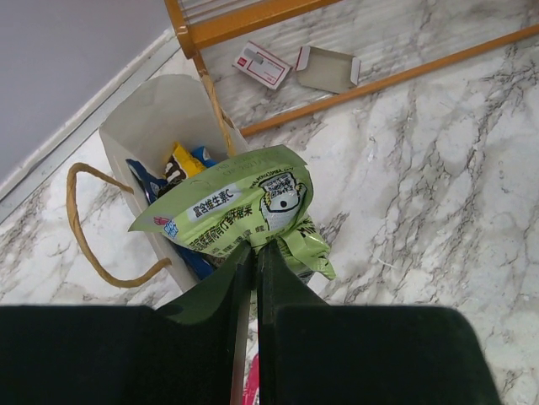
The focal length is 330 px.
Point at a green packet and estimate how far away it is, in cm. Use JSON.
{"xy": [253, 197], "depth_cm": 13.6}
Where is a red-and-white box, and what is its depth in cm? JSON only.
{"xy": [255, 61], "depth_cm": 42.5}
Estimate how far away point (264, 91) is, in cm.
44.7
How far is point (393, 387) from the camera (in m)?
0.029
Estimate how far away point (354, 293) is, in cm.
40.0
